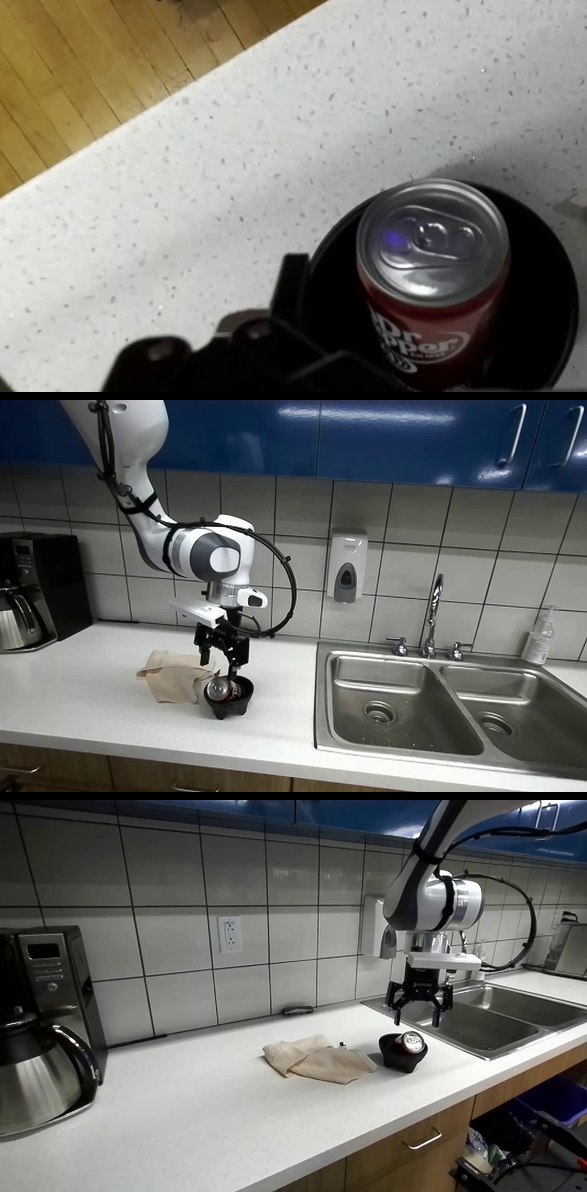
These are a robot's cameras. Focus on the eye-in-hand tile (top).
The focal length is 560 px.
<question>Give your best guess for how wide the can located at (x=436, y=322) is.</question>
<answer>5.6 centimeters</answer>
<question>Of the two, the can located at (x=436, y=322) and the round bowl located at (x=544, y=300), which is closest to the camera?</question>
<answer>The can</answer>
